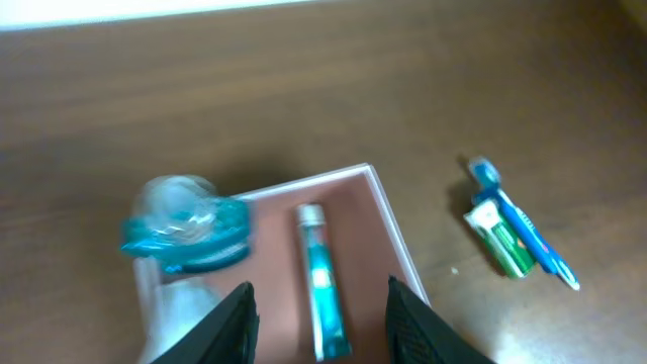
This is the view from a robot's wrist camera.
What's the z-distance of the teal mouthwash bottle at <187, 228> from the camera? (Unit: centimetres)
17 cm.

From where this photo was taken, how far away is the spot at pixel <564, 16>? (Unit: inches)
23 in.

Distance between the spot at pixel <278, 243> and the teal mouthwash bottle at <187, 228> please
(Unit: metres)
0.18 m.

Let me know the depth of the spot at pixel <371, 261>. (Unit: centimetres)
32 cm.

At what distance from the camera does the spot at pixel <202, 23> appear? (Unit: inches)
17 in.

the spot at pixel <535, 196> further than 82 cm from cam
Nope.

